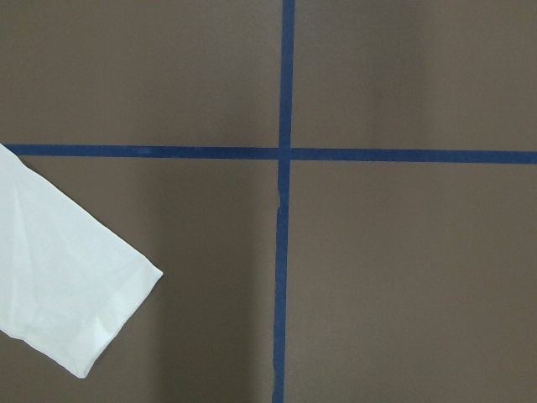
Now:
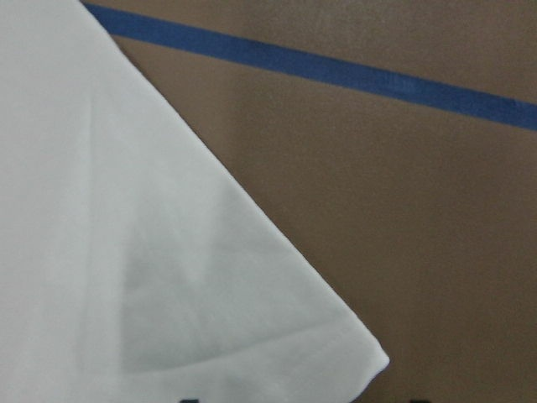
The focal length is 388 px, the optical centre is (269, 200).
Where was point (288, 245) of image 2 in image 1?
[109, 232]
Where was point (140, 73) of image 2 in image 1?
[32, 169]
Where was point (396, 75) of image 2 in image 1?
[140, 147]
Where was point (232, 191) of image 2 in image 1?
[81, 213]
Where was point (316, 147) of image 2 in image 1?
[113, 186]
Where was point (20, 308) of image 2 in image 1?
[5, 281]
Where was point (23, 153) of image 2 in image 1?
out of view
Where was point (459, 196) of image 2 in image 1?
[178, 195]
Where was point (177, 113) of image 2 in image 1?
[51, 183]
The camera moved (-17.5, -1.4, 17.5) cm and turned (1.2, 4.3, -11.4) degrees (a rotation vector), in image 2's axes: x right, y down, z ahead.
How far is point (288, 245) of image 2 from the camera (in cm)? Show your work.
In image 1: (109, 232)
Lens distortion: small
Corrected for the turn = (109, 232) rotated by (-1.2, -4.3, 11.4) degrees = (70, 205)
Disparity in x = 70 - 288 = -218 px
Pixels from centre = 70 - 269 = -199 px
Depth = (focal length * move right - pixels from centre * move ahead) / disparity = (388 * (-17.5) - (-199) * 17.5) / (-218) = (-6790 - (-3482.5)) / (-218) = -3307.5 / (-218) = 15.2 cm
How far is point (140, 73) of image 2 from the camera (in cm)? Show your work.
In image 1: (32, 169)
Lens distortion: small
Corrected for the turn = (32, 169) rotated by (-1.2, -4.3, 11.4) degrees = (2, 124)
Disparity in x = 2 - 140 = -138 px
Pixels from centre = 2 - 269 = -267 px
Depth = (focal length * move right - pixels from centre * move ahead) / disparity = (388 * (-17.5) - (-267) * 17.5) / (-138) = (-6790 - (-4672.5)) / (-138) = -2117.5 / (-138) = 15.3 cm
